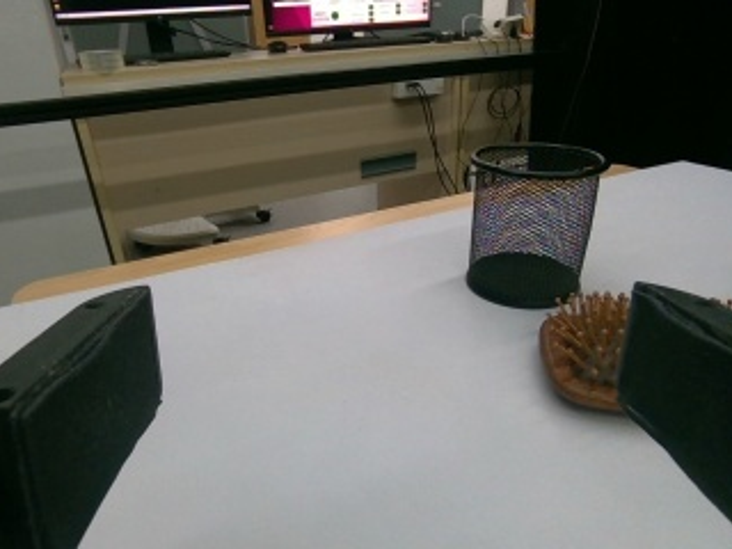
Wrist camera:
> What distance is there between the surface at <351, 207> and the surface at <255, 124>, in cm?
Roughly 93.2 cm.
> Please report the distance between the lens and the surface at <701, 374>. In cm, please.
Roughly 7.6 cm.
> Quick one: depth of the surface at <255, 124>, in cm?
Roughly 142.9 cm.
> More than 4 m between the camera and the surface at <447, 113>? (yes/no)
No.
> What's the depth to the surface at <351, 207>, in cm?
Roughly 231.8 cm.
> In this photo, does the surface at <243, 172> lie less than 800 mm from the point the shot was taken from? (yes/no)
No.
